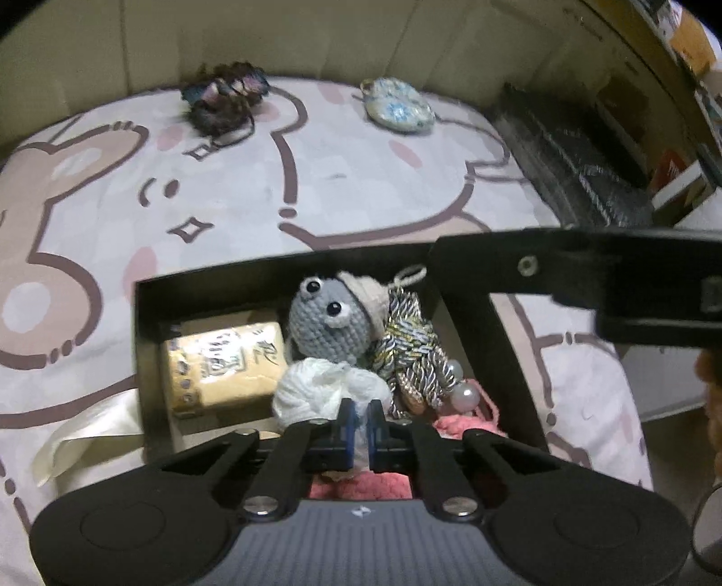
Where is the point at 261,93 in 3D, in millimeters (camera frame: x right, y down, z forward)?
(-102, -244, 276)

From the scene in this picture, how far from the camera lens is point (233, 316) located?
185 millimetres

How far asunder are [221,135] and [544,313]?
36.5 cm

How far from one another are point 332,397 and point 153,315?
4.18 inches

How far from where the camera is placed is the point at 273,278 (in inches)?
6.97

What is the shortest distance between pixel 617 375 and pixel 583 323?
8.0cm

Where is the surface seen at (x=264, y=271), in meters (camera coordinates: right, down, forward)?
(-0.050, -0.030, 0.170)

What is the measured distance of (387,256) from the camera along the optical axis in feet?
0.638

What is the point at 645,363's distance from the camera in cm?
44.6

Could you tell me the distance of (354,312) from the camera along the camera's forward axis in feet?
0.561

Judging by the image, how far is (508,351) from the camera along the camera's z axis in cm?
18.2

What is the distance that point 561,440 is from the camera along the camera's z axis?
0.240m

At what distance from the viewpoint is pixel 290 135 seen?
29.7 cm

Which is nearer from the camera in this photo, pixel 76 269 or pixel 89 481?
pixel 89 481

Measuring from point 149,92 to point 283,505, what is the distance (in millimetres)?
455

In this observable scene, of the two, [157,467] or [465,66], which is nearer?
[157,467]

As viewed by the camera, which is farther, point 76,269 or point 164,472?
point 76,269

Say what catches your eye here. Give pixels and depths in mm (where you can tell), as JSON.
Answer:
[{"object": "dark crochet flower", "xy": [225, 97], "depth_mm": 248}, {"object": "black box", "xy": [149, 343], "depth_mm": 144}, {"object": "striped cord charm", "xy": [415, 356]}, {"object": "tan packet", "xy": [225, 365], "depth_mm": 171}, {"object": "grey crochet frog", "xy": [329, 320], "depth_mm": 163}, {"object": "dark block", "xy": [582, 167], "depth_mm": 338}]
